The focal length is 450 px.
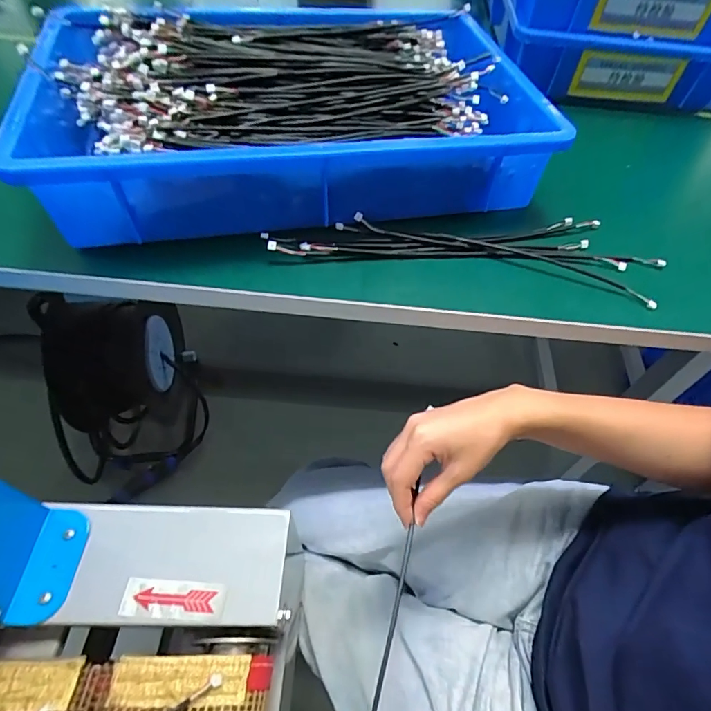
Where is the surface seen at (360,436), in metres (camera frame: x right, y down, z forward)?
(0.017, 0.212, 1.159)

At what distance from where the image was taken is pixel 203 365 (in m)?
1.16

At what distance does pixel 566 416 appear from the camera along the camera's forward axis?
0.34 m

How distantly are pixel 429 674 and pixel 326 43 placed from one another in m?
0.60

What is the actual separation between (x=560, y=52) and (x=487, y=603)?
615 mm

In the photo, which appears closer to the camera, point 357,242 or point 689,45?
point 357,242

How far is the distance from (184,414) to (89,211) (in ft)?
2.56

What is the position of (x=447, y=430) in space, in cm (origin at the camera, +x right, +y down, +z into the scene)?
(6.9, 5.6, 32.5)

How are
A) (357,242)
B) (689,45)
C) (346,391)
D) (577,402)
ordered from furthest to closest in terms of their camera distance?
(346,391)
(689,45)
(357,242)
(577,402)

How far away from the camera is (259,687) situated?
323 mm

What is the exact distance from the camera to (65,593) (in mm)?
338

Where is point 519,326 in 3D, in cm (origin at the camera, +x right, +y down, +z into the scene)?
(13.3, -2.3, 35.4)

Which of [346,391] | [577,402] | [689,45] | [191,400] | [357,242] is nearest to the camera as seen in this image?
[577,402]

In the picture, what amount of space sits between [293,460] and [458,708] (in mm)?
842

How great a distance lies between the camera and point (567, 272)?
1.239ft

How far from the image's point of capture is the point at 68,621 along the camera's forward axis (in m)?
0.33

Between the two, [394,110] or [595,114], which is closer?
[394,110]

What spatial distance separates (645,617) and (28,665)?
1.411 feet

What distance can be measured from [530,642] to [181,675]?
284mm

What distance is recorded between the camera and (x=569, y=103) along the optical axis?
1.889 feet

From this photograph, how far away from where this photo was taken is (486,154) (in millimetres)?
365

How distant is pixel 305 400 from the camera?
1.16 metres

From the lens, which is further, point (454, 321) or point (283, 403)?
point (283, 403)
